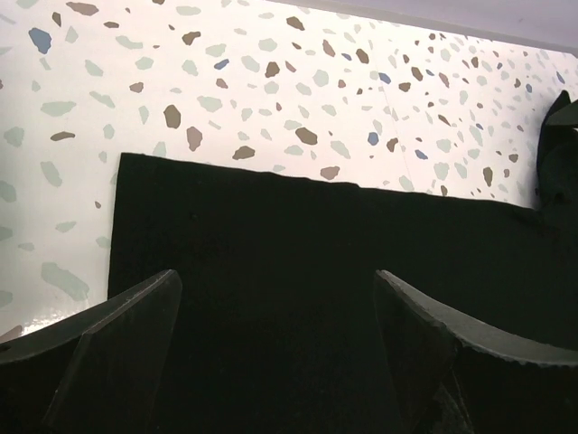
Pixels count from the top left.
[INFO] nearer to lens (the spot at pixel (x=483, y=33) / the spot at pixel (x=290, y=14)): The spot at pixel (x=290, y=14).
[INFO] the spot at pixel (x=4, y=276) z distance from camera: 20.1 centimeters.
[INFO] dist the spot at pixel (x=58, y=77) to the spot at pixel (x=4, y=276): 14.1 centimeters.
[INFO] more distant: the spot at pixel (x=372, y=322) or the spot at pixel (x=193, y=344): The spot at pixel (x=372, y=322).
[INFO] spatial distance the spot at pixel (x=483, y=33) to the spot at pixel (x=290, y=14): 29.6 centimeters.
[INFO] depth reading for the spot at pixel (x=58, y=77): 24.6 centimeters.
